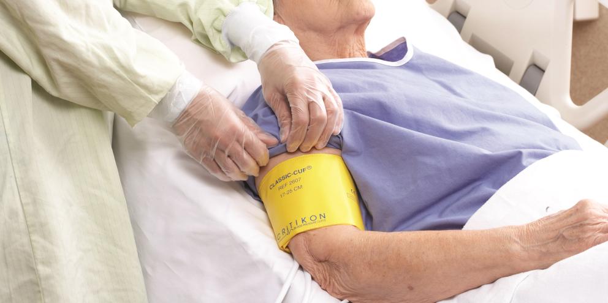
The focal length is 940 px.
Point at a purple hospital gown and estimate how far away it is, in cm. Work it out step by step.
Location: (426, 136)
Endpoints: (243, 109), (576, 149)
Size in the image = sqrt((576 - 243)^2 + (149 - 109)^2) = 335 px
True size ≈ 42.6 cm
Distance from the camera = focal length * true size / size in the image = 940 * 42.6 / 335 = 119.5 cm
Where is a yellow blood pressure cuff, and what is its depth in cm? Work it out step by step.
Location: (309, 195)
Endpoints: (264, 204), (355, 188)
Size in the image = sqrt((355 - 264)^2 + (204 - 188)^2) = 92 px
True size ≈ 11.1 cm
Distance from the camera = focal length * true size / size in the image = 940 * 11.1 / 92 = 113.4 cm
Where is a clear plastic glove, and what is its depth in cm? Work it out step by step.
Location: (300, 97)
Endpoints: (275, 44), (323, 147)
Size in the image = sqrt((323 - 275)^2 + (147 - 44)^2) = 114 px
True size ≈ 14.1 cm
Distance from the camera = focal length * true size / size in the image = 940 * 14.1 / 114 = 116.3 cm
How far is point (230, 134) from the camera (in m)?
1.15
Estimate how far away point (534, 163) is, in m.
1.14
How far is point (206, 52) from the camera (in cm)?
130.7
